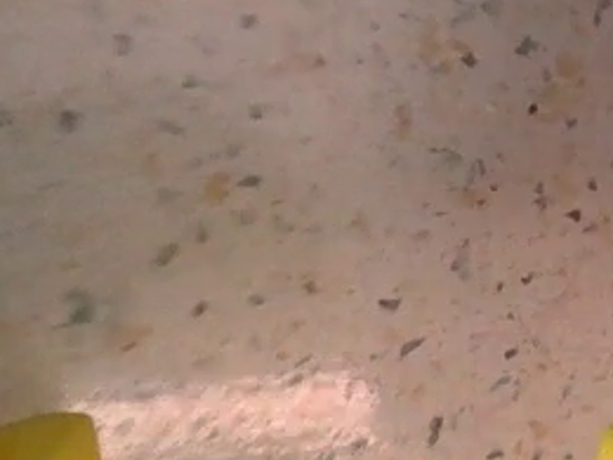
Okay, point (562, 274) versus point (192, 404): which one's closer to the camera?
Options: point (562, 274) | point (192, 404)
point (192, 404)
Please estimate how far point (562, 274) lies from point (100, 378).
Options: 6.6 centimetres | 3.2 centimetres | 2.2 centimetres | 4.6 centimetres
6.6 centimetres
What's the range from the camera to point (248, 67)?
Options: 10.2 centimetres | 19.8 centimetres
10.2 centimetres
What distance separates point (225, 343) from the camera?
Options: 45.6 centimetres | 28.5 centimetres | 11.1 centimetres | 17.8 centimetres
11.1 centimetres
Please tell me the depth of point (366, 121) as seen from the camera.
Options: 11.0 centimetres | 23.1 centimetres
11.0 centimetres
